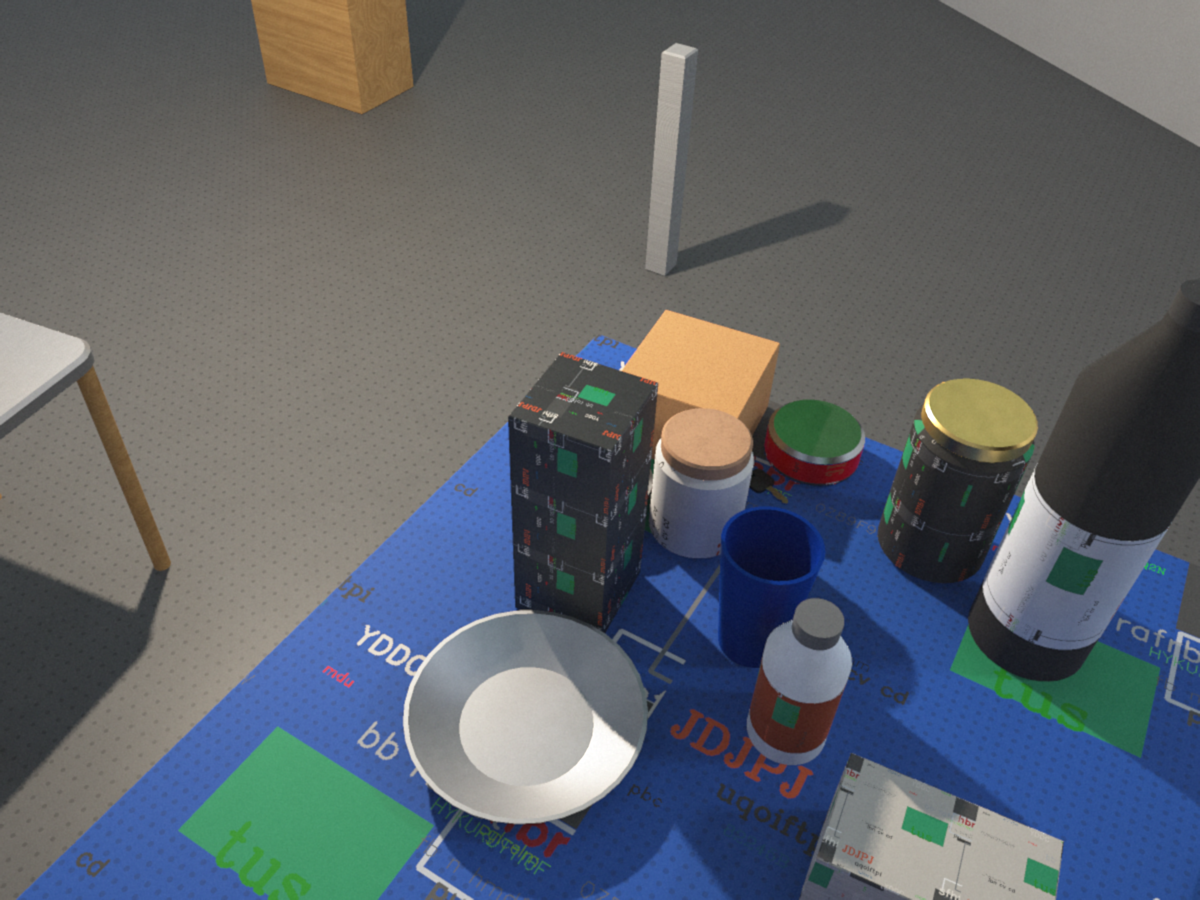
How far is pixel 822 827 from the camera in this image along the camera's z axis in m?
0.646

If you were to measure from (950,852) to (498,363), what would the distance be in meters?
1.694

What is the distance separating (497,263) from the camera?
2.437 m

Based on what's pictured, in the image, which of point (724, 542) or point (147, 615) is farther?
point (147, 615)

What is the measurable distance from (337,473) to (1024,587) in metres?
1.437

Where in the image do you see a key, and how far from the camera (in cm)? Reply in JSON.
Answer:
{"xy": [765, 484], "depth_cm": 87.1}

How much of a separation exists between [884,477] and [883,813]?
1.222 feet

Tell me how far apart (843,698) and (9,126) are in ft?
10.051

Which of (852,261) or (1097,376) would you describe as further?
(852,261)

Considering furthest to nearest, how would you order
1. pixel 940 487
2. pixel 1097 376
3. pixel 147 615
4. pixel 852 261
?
pixel 852 261 > pixel 147 615 > pixel 940 487 > pixel 1097 376

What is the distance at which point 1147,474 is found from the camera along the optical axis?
590mm

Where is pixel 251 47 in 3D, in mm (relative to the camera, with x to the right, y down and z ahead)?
(-1169, -1350, 3346)

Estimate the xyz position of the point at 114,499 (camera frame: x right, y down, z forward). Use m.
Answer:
(-0.886, 0.090, 1.821)

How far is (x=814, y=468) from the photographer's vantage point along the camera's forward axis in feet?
2.808

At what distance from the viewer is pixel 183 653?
1.584 m

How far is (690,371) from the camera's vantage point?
34.10 inches

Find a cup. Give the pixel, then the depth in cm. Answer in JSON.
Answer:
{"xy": [768, 557], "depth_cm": 72.9}

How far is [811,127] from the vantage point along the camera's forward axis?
3.048 meters

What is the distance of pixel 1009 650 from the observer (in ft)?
2.388
